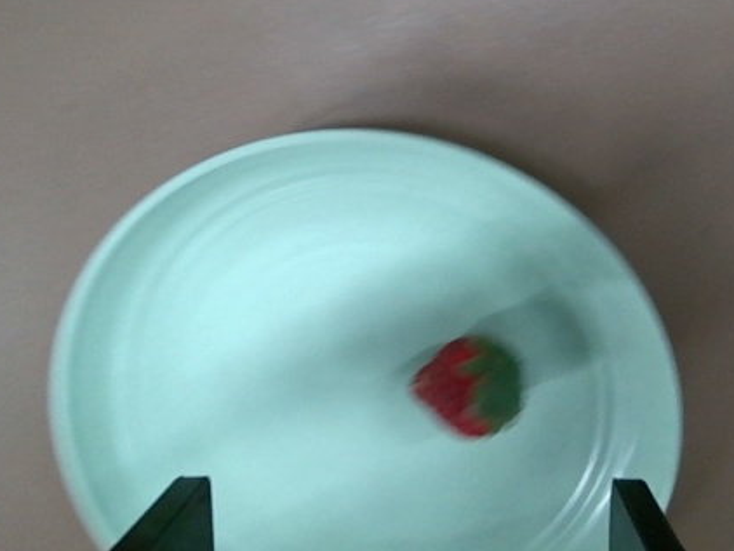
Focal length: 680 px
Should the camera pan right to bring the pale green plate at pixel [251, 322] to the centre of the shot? no
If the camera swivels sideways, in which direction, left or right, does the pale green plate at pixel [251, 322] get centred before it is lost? left
